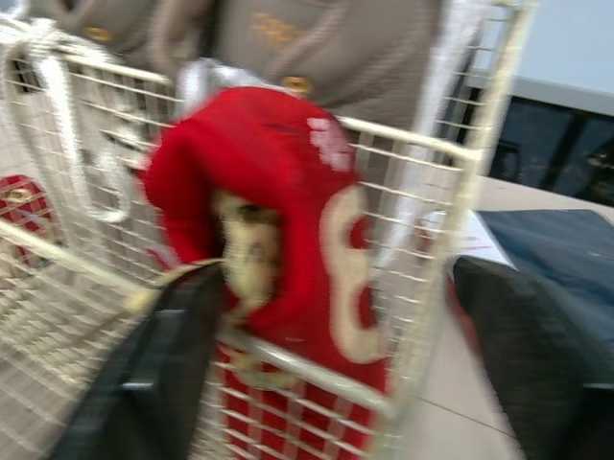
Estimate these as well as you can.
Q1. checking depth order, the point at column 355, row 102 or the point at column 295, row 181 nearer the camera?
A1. point at column 295, row 181

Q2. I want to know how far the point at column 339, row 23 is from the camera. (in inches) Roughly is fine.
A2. 4

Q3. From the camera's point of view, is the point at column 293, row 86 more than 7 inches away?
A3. no

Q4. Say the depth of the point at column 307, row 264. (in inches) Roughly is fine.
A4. 4

